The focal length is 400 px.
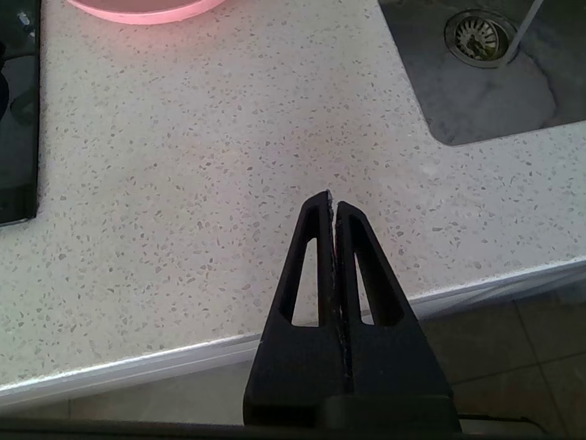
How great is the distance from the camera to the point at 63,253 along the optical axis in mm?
271

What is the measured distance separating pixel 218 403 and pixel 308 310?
906 mm

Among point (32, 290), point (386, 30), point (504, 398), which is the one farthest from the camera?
point (504, 398)

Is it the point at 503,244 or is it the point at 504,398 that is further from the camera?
the point at 504,398

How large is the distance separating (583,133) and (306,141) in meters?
0.216

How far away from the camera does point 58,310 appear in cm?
25.6

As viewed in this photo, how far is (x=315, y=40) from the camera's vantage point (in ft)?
1.117

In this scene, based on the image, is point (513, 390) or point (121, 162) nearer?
point (121, 162)

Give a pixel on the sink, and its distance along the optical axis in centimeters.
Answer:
(540, 102), 32.3 centimeters

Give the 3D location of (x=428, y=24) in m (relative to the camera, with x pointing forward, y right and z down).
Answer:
(0.359, 0.122, -0.176)

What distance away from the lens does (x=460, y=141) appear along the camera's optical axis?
0.999 feet

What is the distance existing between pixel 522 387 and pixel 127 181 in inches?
46.11

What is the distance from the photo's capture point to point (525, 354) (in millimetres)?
1092

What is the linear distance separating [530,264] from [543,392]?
1.035 meters

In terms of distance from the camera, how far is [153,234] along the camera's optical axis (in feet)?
0.903

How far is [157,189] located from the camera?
11.39 inches

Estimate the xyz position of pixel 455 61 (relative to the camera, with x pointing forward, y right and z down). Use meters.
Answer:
(0.341, 0.139, -0.136)

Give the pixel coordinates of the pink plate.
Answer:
(143, 7)

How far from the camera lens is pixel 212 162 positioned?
0.297m
